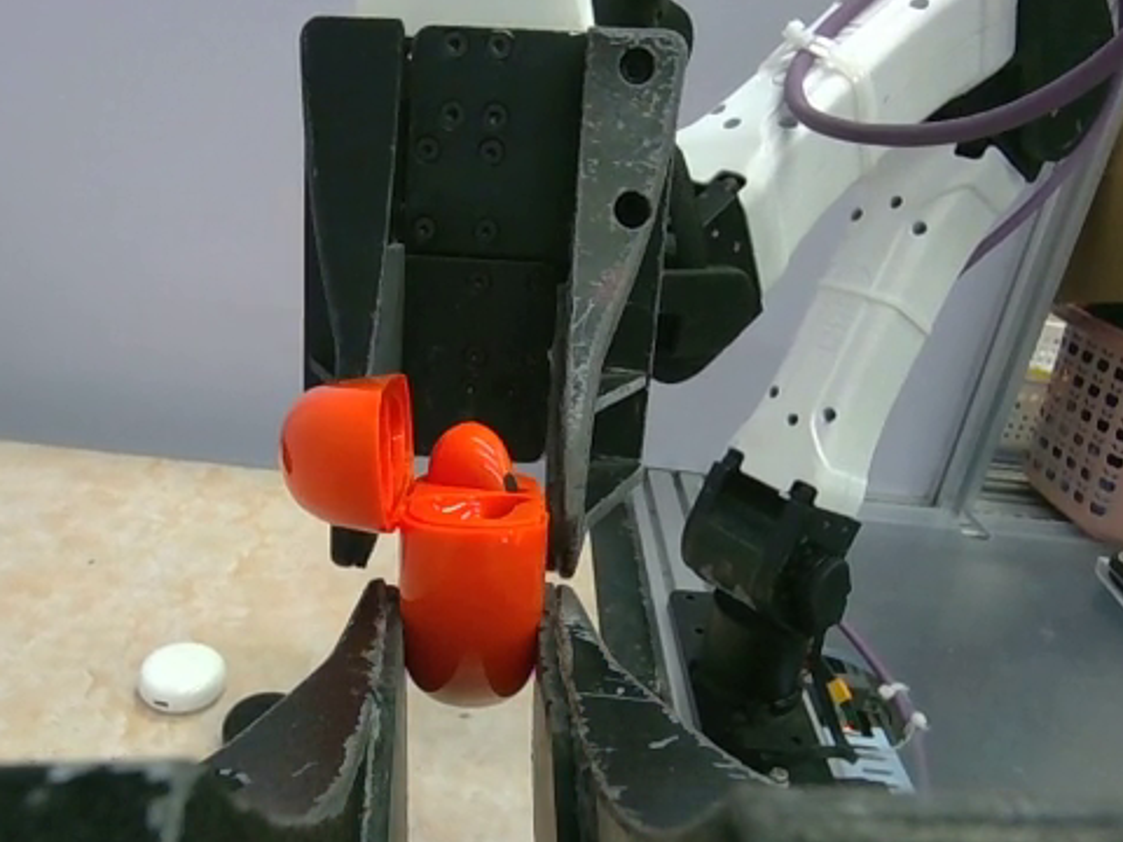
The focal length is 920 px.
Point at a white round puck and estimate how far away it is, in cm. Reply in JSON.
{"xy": [183, 679], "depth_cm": 51.5}
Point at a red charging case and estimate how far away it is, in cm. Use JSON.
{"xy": [473, 520], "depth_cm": 11.9}
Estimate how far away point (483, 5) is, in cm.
20.2
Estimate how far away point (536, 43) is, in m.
0.20
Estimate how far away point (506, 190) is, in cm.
20.5
